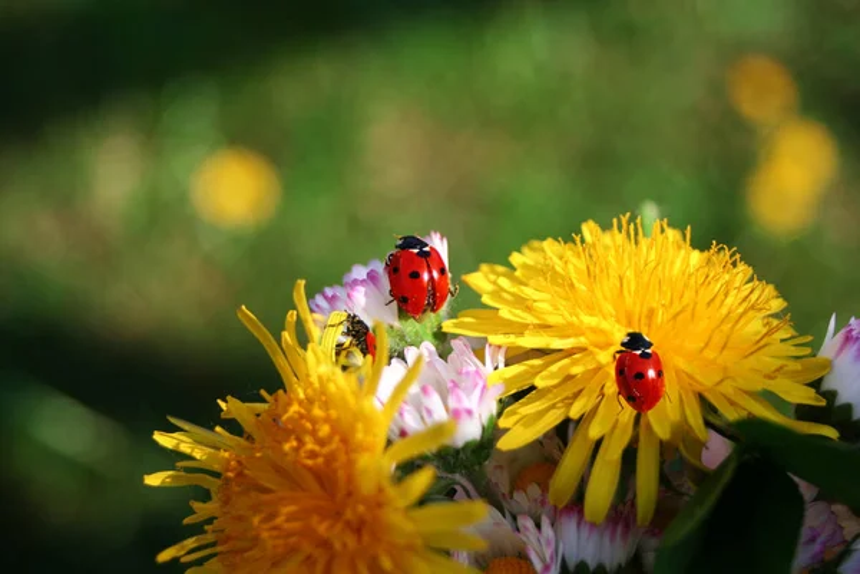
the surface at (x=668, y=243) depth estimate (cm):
13.3
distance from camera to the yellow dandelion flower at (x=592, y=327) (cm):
12.6
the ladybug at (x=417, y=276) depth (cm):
13.2
